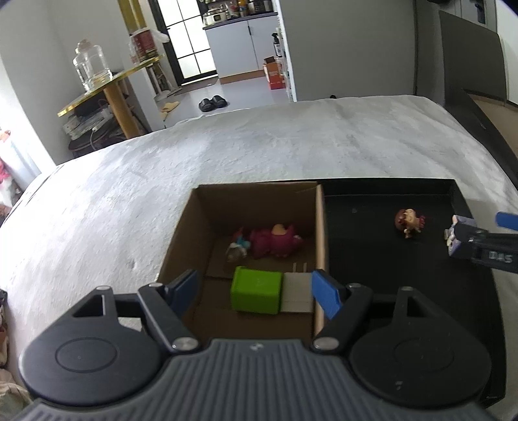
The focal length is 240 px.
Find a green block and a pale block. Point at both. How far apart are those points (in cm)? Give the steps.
Green block: pixel (256, 293), depth ≈ 24.2 cm
Pale block: pixel (298, 291), depth ≈ 25.9 cm
Gap in the image plane ≈ 4.8 cm
Depth gap = 25.9 − 24.2 = 1.7 cm
Distance = √(gap in the image plane² + depth gap²) = √(4.8² + 1.7²) = 5.1 cm
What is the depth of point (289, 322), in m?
0.251
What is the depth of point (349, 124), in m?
0.546
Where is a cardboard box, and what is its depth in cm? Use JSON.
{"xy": [207, 227], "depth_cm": 32.9}
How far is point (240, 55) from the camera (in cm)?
237.2
